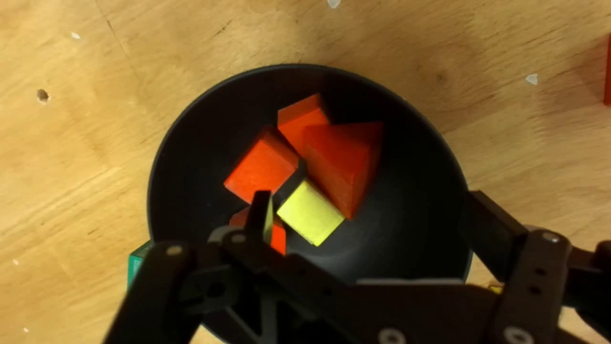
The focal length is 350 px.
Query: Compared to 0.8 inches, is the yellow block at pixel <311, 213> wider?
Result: Yes.
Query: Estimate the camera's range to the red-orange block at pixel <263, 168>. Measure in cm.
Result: Close to 20.5 centimetres.
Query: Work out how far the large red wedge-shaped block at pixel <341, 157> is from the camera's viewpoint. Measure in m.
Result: I'd estimate 0.191 metres.
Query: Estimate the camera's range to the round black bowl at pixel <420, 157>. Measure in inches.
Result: It's roughly 7.6 inches from the lens.
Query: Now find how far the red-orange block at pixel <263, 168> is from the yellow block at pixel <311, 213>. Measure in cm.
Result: My estimate is 4.0 centimetres.
